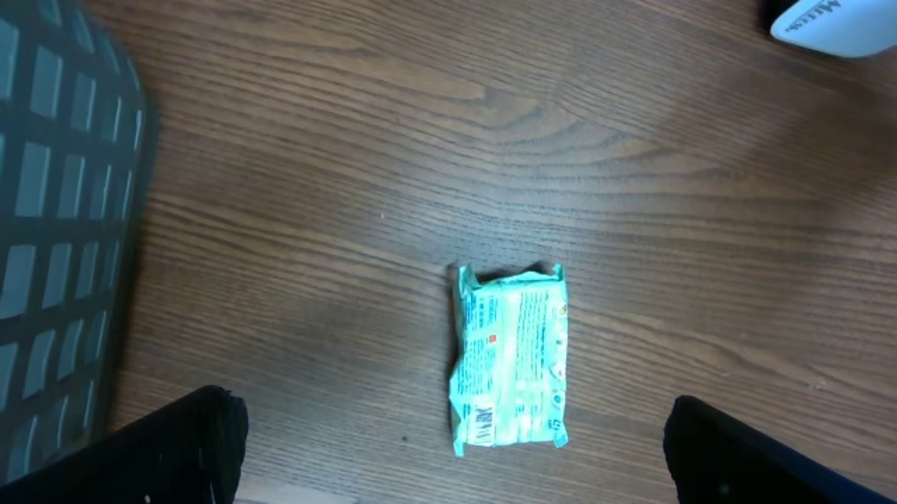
[request] Find the gripper-frame vertical offset from the pointing axis to the barcode @ (484, 433).
[reply] 15.9 centimeters down
[request] How far in front of the tool tip does the teal snack packet sit along the tool axis, ignoring sideways offset?
[reply] about 15.2 centimeters
[request] Tell me whether the barcode @ (484, 433) sits left of the fingers. (Y/N)
[reply] N
[request] How far do I shift left or right to line up with the teal snack packet?
[reply] 3.7 centimeters right
[request] How far off is the barcode @ (484, 433) from whoever took this picture?
[reply] about 29.1 centimeters
